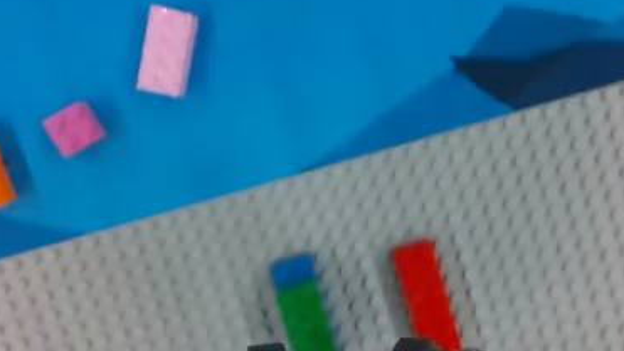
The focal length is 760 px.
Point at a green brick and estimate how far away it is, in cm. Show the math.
Position in the image: (305, 319)
Opposite edges: (288, 330), (326, 319)
Span in the image = √((326 - 288)² + (330 - 319)²) = 40 px
Actual span ≈ 1.6 cm
Depth = focal length · actual span / span in the image = 760 · 1.6 / 40 = 30.4 cm
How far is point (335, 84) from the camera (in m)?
0.30
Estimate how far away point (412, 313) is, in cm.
30.6
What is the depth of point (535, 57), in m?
0.30
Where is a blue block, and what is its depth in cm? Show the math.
Position in the image: (291, 269)
Opposite edges: (271, 276), (313, 266)
Span in the image = √((313 - 271)² + (276 - 266)²) = 43 px
Actual span ≈ 1.7 cm
Depth = focal length · actual span / span in the image = 760 · 1.7 / 43 = 30.0 cm
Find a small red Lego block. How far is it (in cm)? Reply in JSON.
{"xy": [414, 254], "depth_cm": 30.3}
